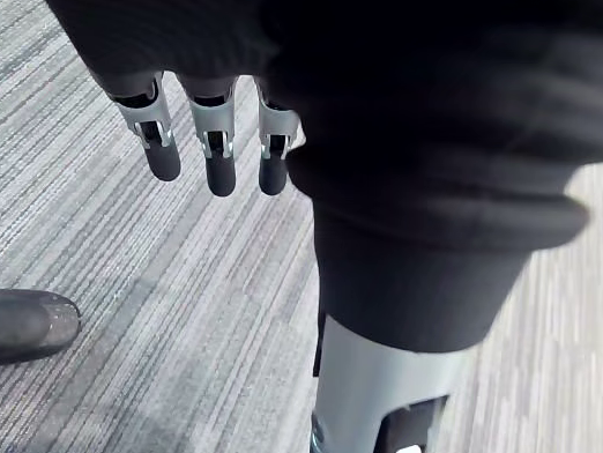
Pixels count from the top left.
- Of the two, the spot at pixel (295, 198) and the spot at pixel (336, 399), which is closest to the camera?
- the spot at pixel (336, 399)
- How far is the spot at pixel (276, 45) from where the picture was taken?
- ~64 mm
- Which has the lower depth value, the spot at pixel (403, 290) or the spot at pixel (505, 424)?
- the spot at pixel (403, 290)
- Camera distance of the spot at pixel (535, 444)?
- ~732 mm
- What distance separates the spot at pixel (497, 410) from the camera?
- ~680 mm
